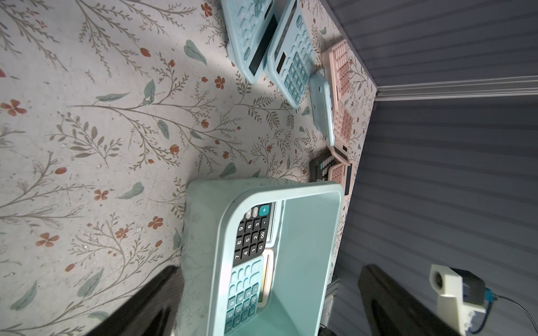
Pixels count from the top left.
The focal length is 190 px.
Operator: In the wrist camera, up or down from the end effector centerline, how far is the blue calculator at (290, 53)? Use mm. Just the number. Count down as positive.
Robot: -106
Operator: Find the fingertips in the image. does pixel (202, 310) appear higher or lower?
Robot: lower
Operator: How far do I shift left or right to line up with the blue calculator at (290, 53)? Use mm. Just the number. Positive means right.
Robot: 37
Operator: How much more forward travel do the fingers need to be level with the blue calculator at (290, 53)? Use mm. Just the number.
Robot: 304
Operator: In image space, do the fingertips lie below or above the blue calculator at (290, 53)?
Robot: below
